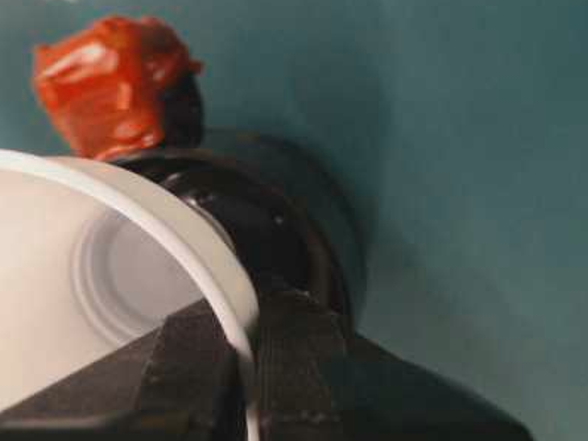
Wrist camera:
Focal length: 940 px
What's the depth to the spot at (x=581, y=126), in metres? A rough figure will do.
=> It's 0.23 metres away.
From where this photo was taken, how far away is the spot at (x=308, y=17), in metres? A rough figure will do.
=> The depth is 0.24 metres.
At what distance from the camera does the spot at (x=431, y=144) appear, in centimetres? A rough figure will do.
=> I'd say 24 centimetres.
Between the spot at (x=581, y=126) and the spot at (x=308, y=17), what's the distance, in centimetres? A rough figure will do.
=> It's about 7 centimetres.
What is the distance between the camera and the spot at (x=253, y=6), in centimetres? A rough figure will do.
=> That's 24 centimetres.
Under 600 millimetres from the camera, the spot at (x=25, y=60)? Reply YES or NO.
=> YES
